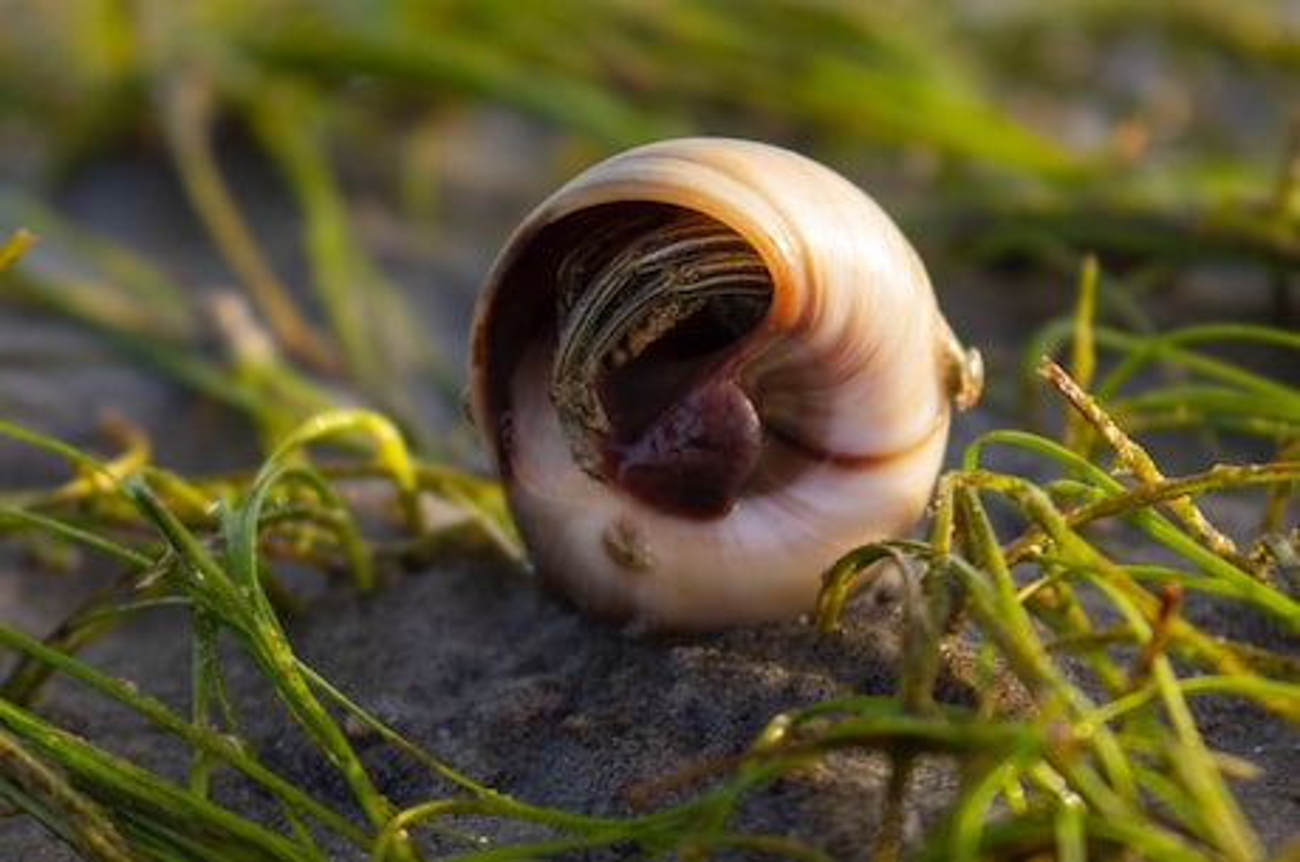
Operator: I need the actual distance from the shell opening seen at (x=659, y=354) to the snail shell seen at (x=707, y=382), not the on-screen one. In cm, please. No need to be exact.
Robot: 1 centimetre
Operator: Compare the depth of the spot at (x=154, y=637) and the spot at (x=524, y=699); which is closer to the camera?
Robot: The spot at (x=524, y=699)
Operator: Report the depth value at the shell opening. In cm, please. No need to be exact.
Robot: 23 centimetres
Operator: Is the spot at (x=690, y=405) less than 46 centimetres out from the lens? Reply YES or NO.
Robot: YES
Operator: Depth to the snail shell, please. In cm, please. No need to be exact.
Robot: 22 centimetres
